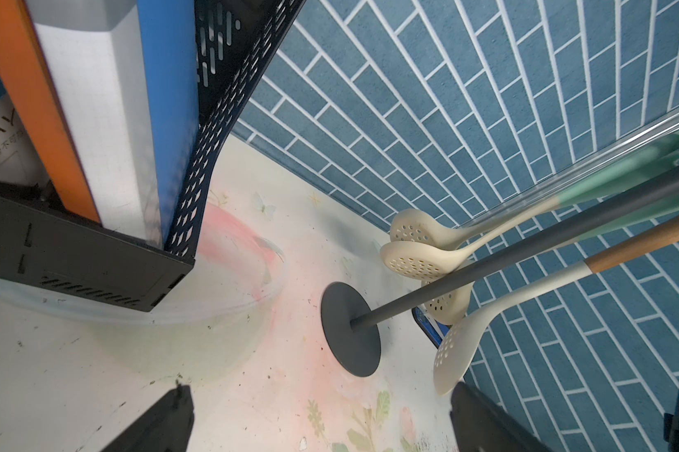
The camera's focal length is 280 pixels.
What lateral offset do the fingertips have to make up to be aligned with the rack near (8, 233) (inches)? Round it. Left: 7 inches.
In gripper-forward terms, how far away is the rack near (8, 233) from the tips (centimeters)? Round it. 8 centimeters.
